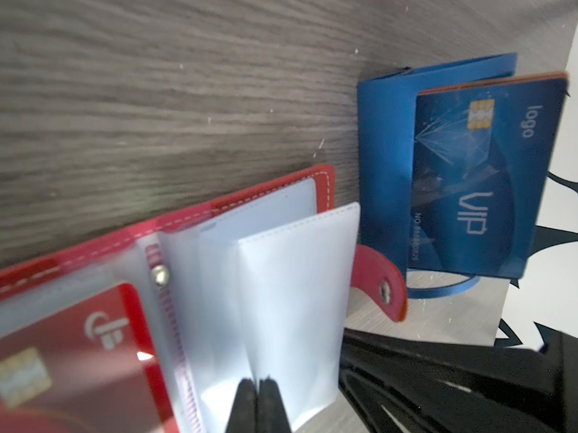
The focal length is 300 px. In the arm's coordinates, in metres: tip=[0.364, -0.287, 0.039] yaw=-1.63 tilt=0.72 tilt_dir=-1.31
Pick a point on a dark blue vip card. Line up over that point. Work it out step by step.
Dark blue vip card: at (485, 127)
Going straight down, the gripper lands at: (231, 388)
Error right in the picture ≈ 0.115 m
Error up in the picture ≈ 0.080 m
Picture right, in the arm's axes = (cos(yaw), sin(yaw)) = (cos(-1.63), sin(-1.63)) = (-0.059, -0.998)
Picture up, in the arm's axes = (-sin(yaw), cos(yaw)) = (0.998, -0.059)
Move = error right * picture right + error up * picture up = 0.115 * (-0.059, -0.998) + 0.080 * (0.998, -0.059) = (0.073, -0.119) m
Goal = tip + move = (0.364, -0.287) + (0.073, -0.119) = (0.437, -0.406) m
Distance to move = sqrt(0.073^2 + (-0.119)^2) = 0.140 m
Lined up before moving (within 0.02 m)? 0.140 >= 0.02, so no
